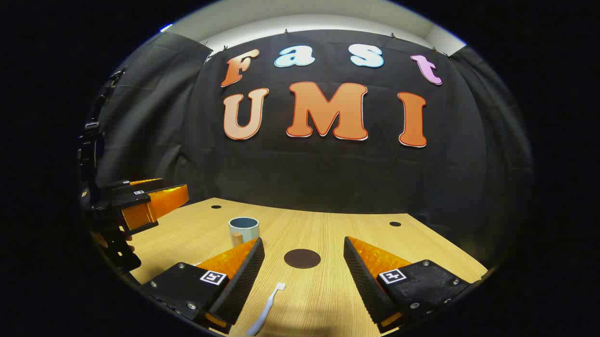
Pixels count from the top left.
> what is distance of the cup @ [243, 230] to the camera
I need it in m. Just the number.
0.337
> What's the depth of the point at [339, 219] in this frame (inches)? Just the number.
24.9
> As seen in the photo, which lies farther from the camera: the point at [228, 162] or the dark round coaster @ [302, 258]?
point at [228, 162]
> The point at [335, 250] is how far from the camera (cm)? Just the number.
39.7
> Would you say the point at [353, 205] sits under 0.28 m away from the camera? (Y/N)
N
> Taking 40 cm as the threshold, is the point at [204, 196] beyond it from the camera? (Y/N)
Y
